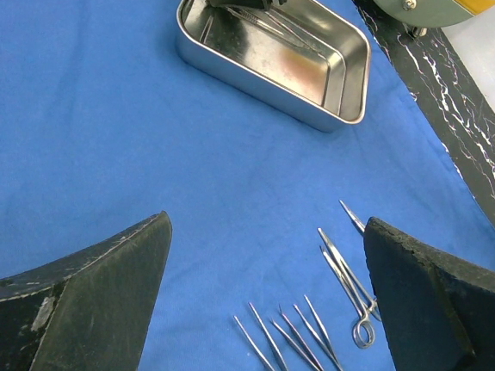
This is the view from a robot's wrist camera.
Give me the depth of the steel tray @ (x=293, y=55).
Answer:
44.8 cm
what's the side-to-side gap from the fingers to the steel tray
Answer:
right by 3.2 cm
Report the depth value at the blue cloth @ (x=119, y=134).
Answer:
31.2 cm
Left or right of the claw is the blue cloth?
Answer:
left
